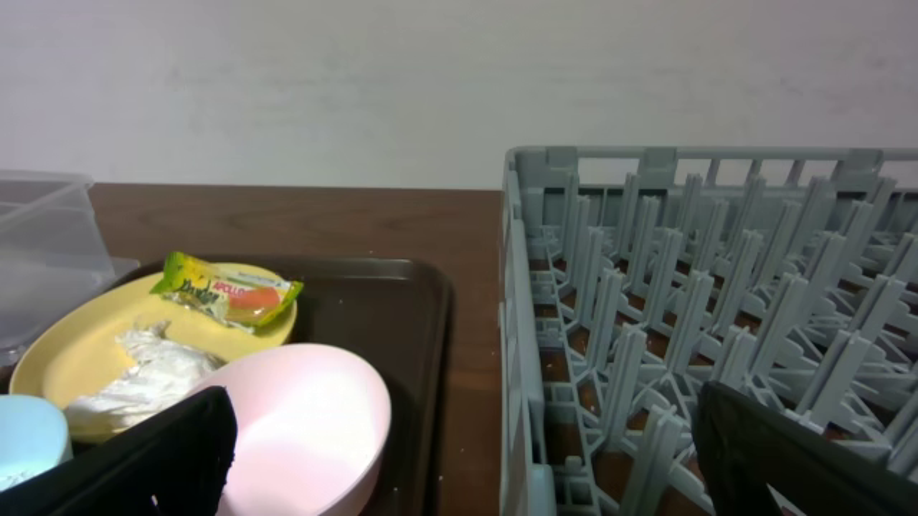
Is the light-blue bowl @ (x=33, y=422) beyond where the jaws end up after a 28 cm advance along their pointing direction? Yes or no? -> no
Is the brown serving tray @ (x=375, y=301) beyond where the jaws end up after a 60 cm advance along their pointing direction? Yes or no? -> no
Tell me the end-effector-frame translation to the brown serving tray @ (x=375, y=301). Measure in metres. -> Go 0.071 m to the left, 0.132 m down and 0.278 m forward.
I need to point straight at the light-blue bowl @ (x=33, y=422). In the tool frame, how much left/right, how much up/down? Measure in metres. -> Aligning the claw with the light-blue bowl @ (x=33, y=422) in the gripper frame takes 0.224 m to the left and 0.111 m down.
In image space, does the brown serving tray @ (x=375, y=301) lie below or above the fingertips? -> The brown serving tray @ (x=375, y=301) appears above the fingertips in the picture.
